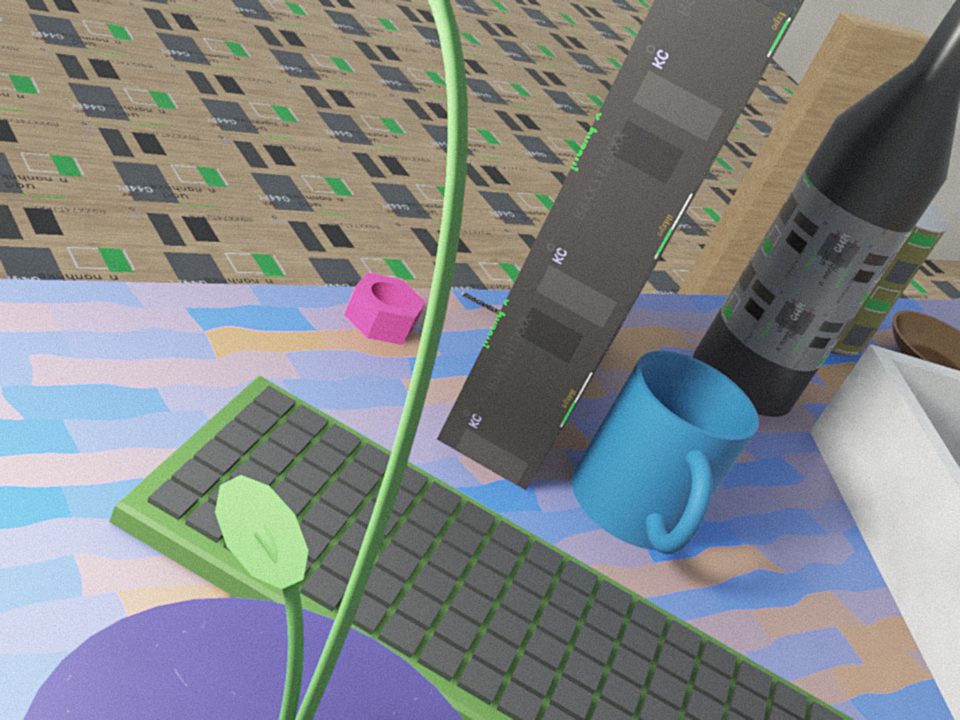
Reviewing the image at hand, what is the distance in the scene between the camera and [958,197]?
3.894 m

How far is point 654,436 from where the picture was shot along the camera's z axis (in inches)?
25.96

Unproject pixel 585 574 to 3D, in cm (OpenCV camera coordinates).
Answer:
(5.1, 10.3, 62.8)

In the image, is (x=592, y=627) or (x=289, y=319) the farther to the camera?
(x=289, y=319)

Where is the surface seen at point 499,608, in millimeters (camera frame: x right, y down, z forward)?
(9, 111, 584)

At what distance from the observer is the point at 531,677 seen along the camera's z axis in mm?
558

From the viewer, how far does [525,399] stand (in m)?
0.668

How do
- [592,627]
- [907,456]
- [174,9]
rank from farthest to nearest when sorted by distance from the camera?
1. [174,9]
2. [907,456]
3. [592,627]

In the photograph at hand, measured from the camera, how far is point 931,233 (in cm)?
92.4

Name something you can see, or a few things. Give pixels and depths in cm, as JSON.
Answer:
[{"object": "keyboard", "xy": [447, 580], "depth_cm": 58.6}, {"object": "mug", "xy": [663, 451], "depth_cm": 66.0}]

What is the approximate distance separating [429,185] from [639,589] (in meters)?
2.450

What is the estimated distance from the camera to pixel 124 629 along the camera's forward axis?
360 mm

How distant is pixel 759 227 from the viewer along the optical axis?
2297 mm

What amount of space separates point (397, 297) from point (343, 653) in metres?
0.404

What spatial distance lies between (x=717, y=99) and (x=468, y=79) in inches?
125.66

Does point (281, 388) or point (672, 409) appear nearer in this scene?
point (281, 388)

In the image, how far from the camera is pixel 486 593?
1.932 ft

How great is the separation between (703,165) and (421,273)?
83.89 inches
